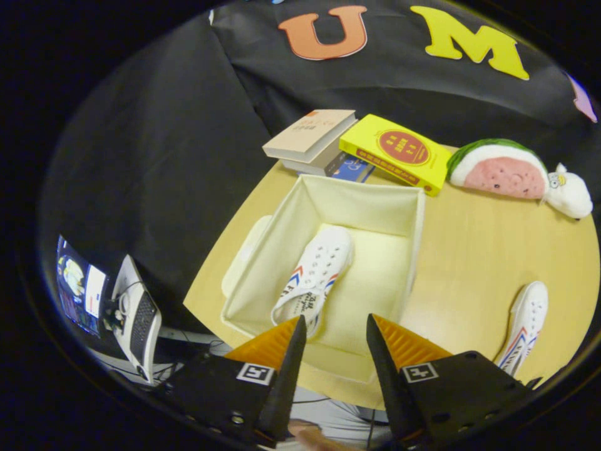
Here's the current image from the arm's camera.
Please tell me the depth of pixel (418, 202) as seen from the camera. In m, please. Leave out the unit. 0.219
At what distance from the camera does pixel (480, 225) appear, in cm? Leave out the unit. 29.4
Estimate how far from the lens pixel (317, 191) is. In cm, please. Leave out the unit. 33.1
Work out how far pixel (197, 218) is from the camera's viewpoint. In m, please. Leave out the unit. 0.818
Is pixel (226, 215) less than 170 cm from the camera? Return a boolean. true
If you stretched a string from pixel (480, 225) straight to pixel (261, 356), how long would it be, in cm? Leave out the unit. 45.3
